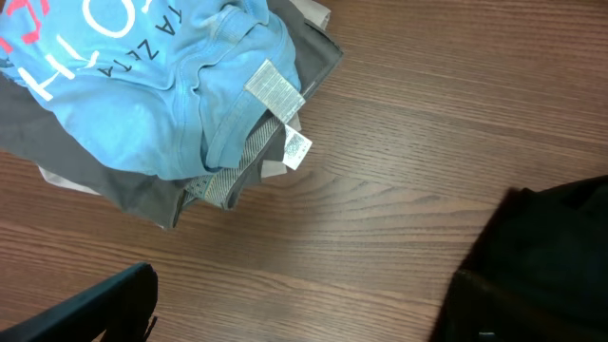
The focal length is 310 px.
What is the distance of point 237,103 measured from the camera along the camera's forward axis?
9.24 inches

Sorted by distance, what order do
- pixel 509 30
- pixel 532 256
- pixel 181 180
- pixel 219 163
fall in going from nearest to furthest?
pixel 219 163 < pixel 181 180 < pixel 532 256 < pixel 509 30

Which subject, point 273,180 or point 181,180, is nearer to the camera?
point 181,180

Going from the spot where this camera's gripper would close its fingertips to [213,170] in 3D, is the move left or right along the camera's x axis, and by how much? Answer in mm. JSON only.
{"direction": "left", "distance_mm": 71}

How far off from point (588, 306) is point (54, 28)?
561 millimetres

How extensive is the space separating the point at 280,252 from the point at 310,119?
0.154m

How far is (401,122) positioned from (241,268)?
0.245 meters

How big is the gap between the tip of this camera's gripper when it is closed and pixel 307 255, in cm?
26.2

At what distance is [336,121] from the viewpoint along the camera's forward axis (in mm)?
349

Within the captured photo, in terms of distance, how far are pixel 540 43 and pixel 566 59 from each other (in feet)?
0.118

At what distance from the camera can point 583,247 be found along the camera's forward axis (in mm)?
320

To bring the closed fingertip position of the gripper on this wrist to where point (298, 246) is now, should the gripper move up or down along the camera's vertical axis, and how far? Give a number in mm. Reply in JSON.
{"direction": "down", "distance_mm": 51}

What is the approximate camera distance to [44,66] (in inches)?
9.83

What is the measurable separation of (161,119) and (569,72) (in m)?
0.438

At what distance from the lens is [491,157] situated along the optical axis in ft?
1.155

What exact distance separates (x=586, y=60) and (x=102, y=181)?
20.82 inches

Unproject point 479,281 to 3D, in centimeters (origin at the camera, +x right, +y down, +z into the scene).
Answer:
(4.6, 2.9, 8.1)

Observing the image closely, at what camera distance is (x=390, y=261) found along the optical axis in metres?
0.352

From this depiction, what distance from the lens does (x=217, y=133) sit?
23.2 cm

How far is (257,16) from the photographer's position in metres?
0.235

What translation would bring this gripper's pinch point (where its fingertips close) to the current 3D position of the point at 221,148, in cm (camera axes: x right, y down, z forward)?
(-6.2, -5.1, 13.7)

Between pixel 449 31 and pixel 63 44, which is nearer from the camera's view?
pixel 63 44

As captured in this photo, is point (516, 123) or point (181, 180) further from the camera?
point (516, 123)

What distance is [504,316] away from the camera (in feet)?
0.231

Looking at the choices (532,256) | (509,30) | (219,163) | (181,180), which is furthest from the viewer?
(509,30)

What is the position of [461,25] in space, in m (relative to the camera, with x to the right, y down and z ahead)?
(0.179, -0.168, 0.350)

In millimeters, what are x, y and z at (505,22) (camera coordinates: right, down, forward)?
(230, -172, 350)
